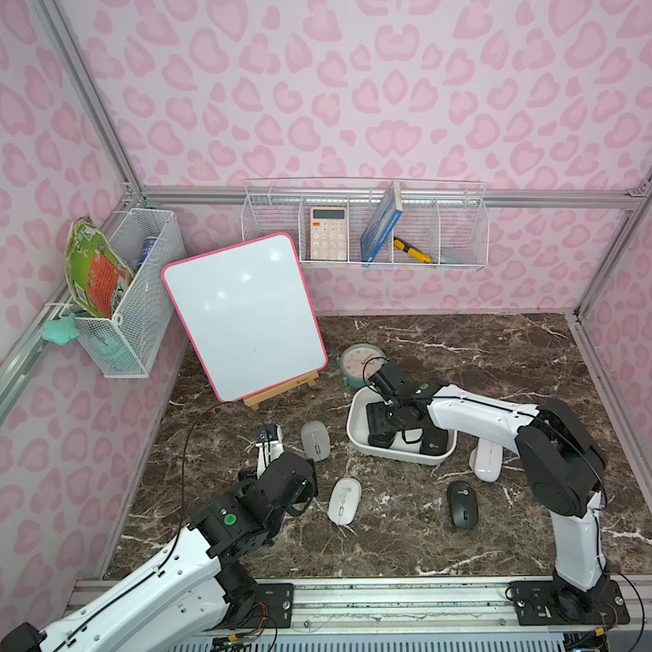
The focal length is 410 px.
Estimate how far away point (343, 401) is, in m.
1.038
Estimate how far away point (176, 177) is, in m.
0.951
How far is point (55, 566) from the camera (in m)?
0.735
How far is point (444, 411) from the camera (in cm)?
65.0
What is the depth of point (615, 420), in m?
1.018
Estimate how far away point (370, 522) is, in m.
0.848
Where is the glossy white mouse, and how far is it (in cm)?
(487, 466), 90.2 cm
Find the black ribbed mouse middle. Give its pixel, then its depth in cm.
(463, 498), 85.5 cm
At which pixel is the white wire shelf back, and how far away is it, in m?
(350, 222), 1.012 m
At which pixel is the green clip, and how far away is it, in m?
(68, 332), 0.638 m
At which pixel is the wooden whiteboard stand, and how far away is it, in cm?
(254, 400), 98.3 cm
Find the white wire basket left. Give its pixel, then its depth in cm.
(126, 345), 74.7 cm
